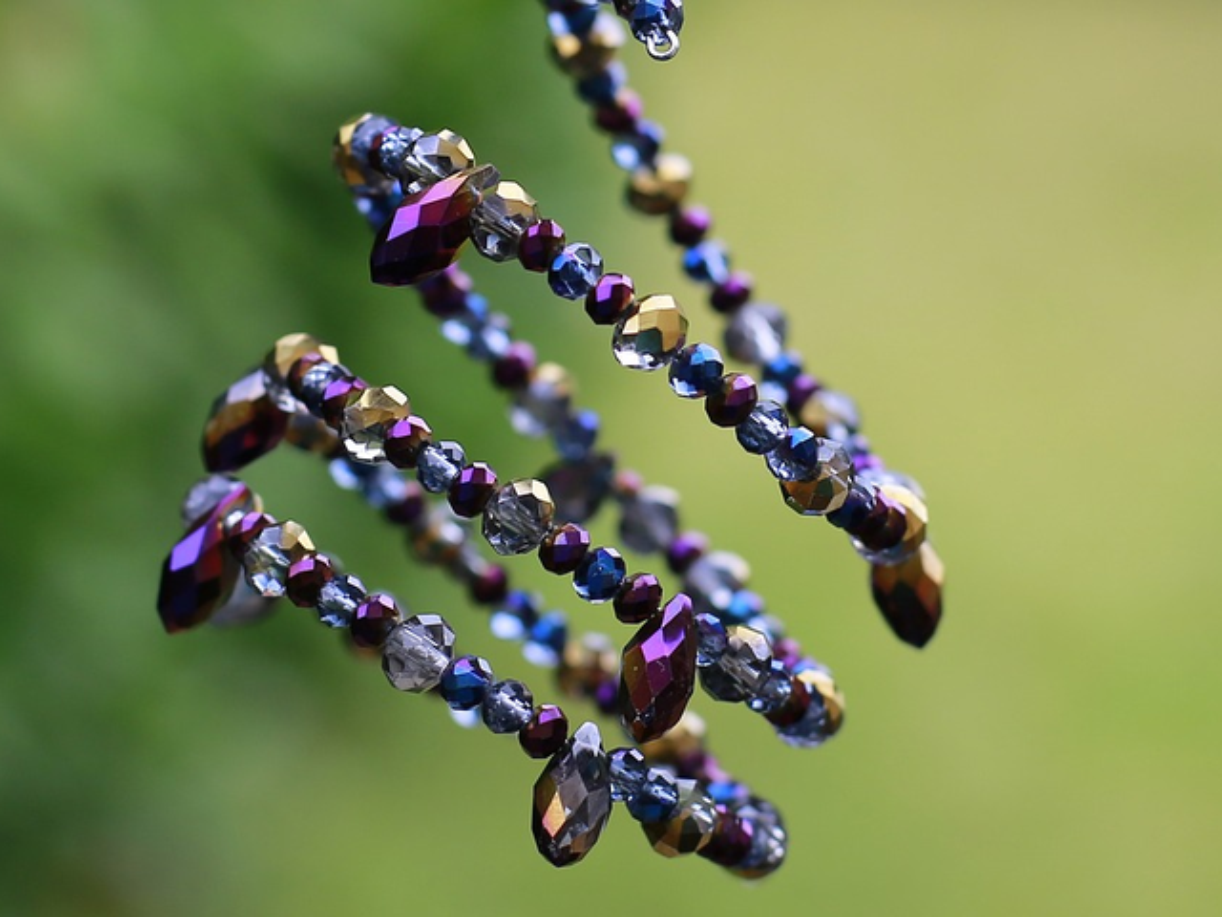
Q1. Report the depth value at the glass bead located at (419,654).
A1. Around 17.8 cm

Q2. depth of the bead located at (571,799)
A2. Around 17.4 cm

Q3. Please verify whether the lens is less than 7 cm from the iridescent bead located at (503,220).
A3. No

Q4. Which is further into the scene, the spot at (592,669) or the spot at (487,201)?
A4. The spot at (592,669)

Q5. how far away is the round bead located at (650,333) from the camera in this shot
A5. Around 17.3 cm

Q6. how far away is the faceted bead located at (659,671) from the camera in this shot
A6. Around 17.2 cm

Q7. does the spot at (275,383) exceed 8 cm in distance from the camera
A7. Yes

